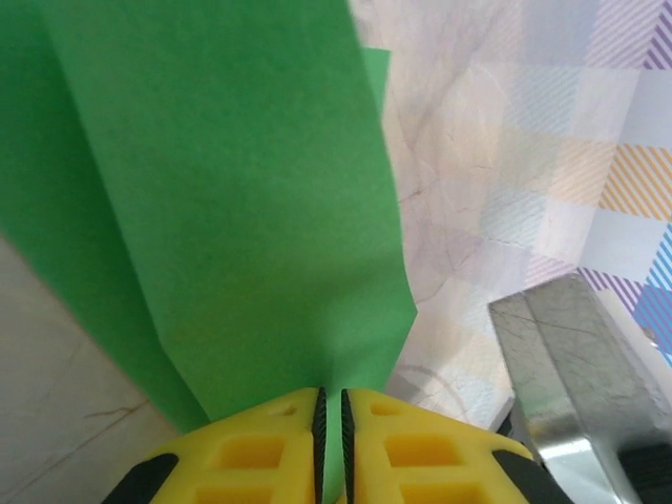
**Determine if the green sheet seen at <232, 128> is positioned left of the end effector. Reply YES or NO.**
YES

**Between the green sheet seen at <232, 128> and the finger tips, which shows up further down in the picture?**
the finger tips

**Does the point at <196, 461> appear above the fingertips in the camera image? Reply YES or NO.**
NO

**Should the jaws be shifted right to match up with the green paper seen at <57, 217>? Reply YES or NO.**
NO

